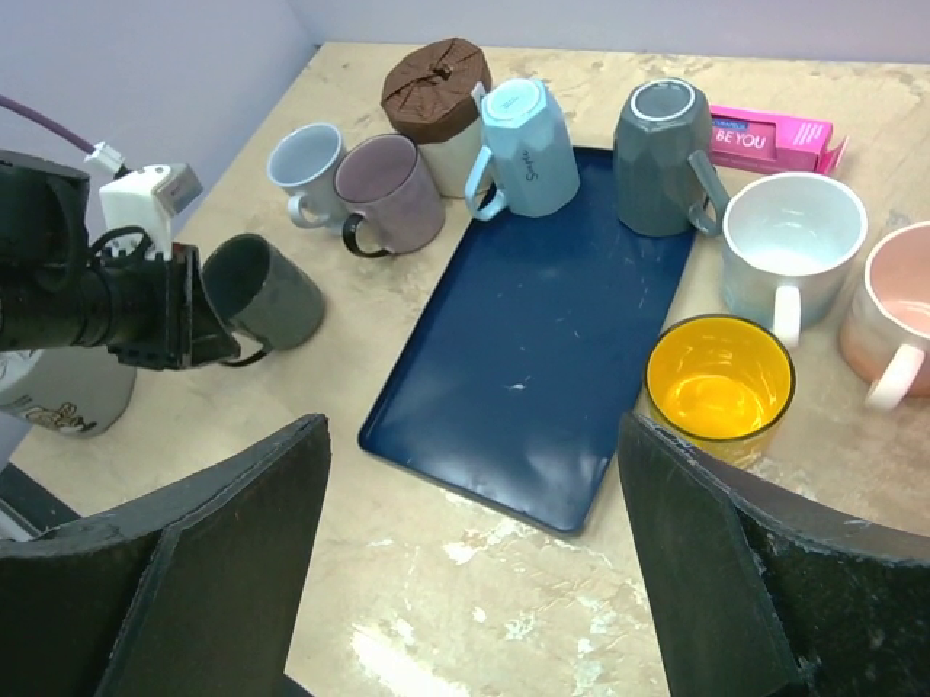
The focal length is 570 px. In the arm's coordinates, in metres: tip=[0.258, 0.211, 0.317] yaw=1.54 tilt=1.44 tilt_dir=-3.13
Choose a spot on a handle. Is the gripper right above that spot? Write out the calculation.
Handle: at (887, 392)
Spot straight below the gripper: (611, 601)
Offset right in the image ~ 0.180 m
Offset up in the image ~ 0.093 m
Image right, in the arm's axes = (cos(yaw), sin(yaw)) = (cos(1.54), sin(1.54)) = (0.031, 1.000)
Image up, in the arm's axes = (-sin(yaw), cos(yaw)) = (-1.000, 0.031)
Move = offset right * image right + offset up * image up = 0.180 * (0.031, 1.000) + 0.093 * (-1.000, 0.031) = (-0.087, 0.183) m
Goal = tip + move = (0.258, 0.211) + (-0.087, 0.183) = (0.171, 0.394) m
Distance to move = sqrt((-0.087)**2 + 0.183**2) = 0.203 m
Lined up (within 0.02 m)? 0.203 >= 0.02, so no
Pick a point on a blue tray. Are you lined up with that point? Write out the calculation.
Blue tray: at (515, 378)
Spot straight below the gripper: (611, 601)
Offset right in the image ~ -0.059 m
Offset up in the image ~ 0.181 m
Image right, in the arm's axes = (cos(yaw), sin(yaw)) = (cos(1.54), sin(1.54)) = (0.031, 1.000)
Image up, in the arm's axes = (-sin(yaw), cos(yaw)) = (-1.000, 0.031)
Move = offset right * image right + offset up * image up = -0.059 * (0.031, 1.000) + 0.181 * (-1.000, 0.031) = (-0.183, -0.053) m
Goal = tip + move = (0.258, 0.211) + (-0.183, -0.053) = (0.075, 0.158) m
Distance to move = sqrt((-0.183)**2 + (-0.053)**2) = 0.191 m
Lined up (within 0.02 m)? 0.191 >= 0.02, so no
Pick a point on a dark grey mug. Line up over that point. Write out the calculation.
Dark grey mug: at (666, 177)
Spot straight below the gripper: (611, 601)
Offset right in the image ~ 0.090 m
Offset up in the image ~ 0.297 m
Image right, in the arm's axes = (cos(yaw), sin(yaw)) = (cos(1.54), sin(1.54)) = (0.031, 1.000)
Image up, in the arm's axes = (-sin(yaw), cos(yaw)) = (-1.000, 0.031)
Move = offset right * image right + offset up * image up = 0.090 * (0.031, 1.000) + 0.297 * (-1.000, 0.031) = (-0.294, 0.099) m
Goal = tip + move = (0.258, 0.211) + (-0.294, 0.099) = (-0.036, 0.310) m
Distance to move = sqrt((-0.294)**2 + 0.099**2) = 0.310 m
Already lined up (within 0.02 m)? 0.310 >= 0.02, so no
